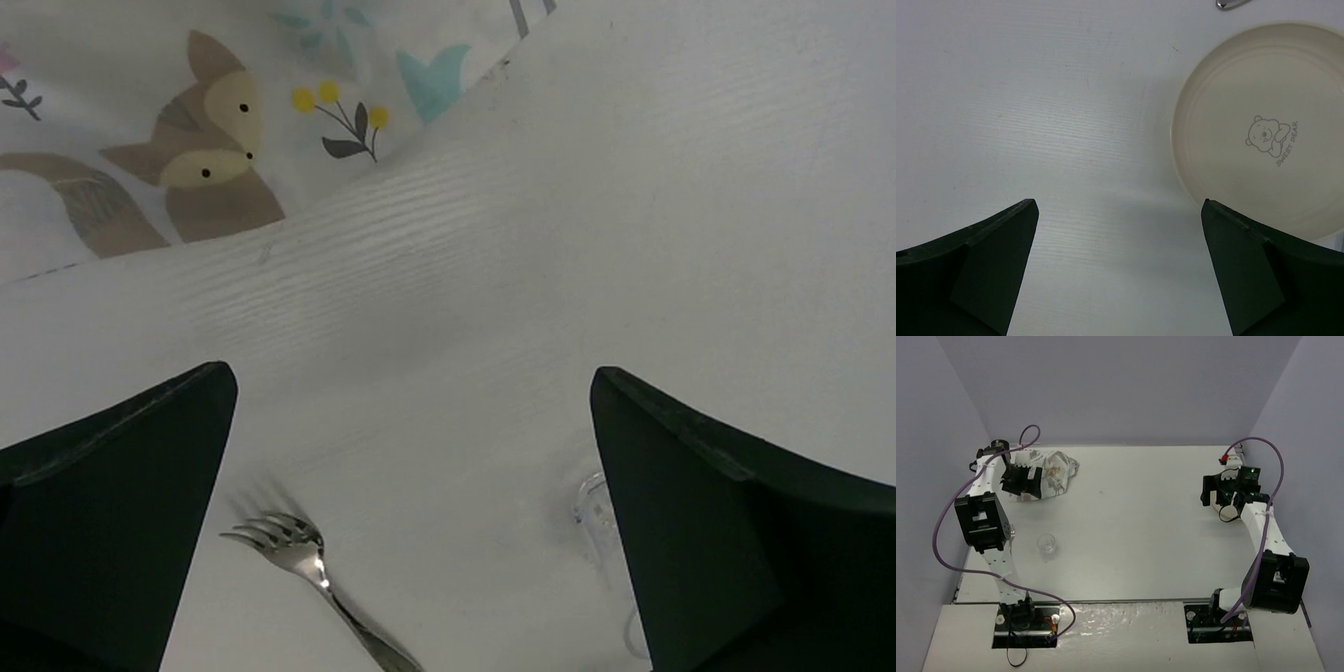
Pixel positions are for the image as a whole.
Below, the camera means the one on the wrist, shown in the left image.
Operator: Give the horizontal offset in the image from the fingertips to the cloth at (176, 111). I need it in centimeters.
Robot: Best guess: 7.8 centimeters to the left.
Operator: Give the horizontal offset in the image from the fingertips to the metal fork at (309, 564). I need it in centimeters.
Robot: Best guess: 5.5 centimeters to the left.
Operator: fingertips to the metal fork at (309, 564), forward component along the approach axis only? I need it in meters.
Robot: 0.008 meters forward.
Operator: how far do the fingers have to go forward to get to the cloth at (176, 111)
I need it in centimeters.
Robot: About 8.9 centimeters.
